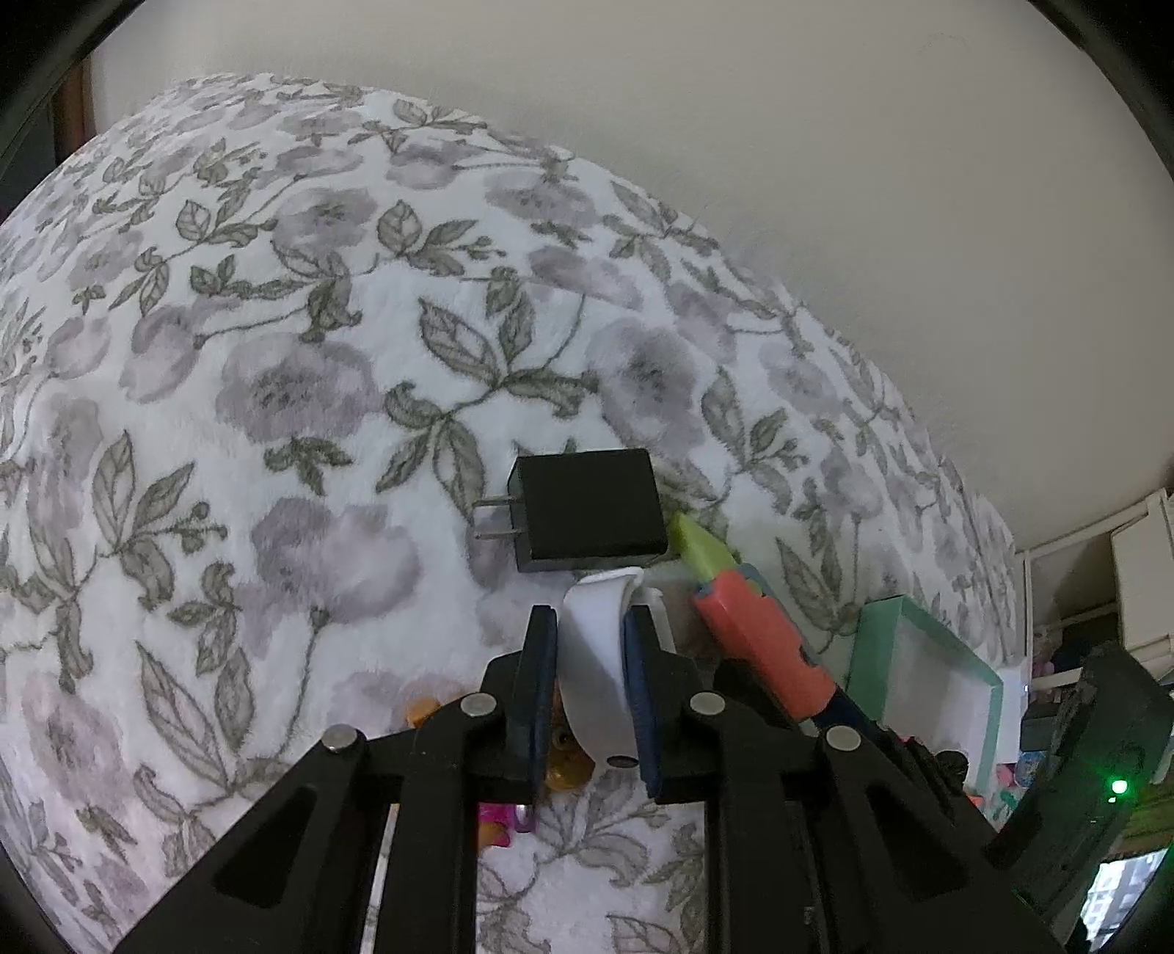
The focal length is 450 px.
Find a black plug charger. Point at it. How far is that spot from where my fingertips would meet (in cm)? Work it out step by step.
Where the fingertips would meet: at (584, 622), depth ≈ 13.1 cm
Black plug charger: at (588, 507), depth ≈ 15.8 cm
Forward = object depth - fingertip depth = 15.8 - 13.1 = 2.7 cm
Right of the fingertips ≈ 0.1 cm
Down from the fingertips ≈ -3.4 cm
Total distance = sqrt(forward^2 + right^2 + down^2) = sqrt(2.7^2 + 0.1^2 + (-3.4)^2) = 4.3 cm
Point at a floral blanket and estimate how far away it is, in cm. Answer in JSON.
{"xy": [294, 368], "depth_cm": 15.8}
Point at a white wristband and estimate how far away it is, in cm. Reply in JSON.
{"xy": [595, 661], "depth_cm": 10.9}
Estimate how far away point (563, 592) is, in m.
0.17
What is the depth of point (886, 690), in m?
0.18
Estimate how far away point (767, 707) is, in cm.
13.3
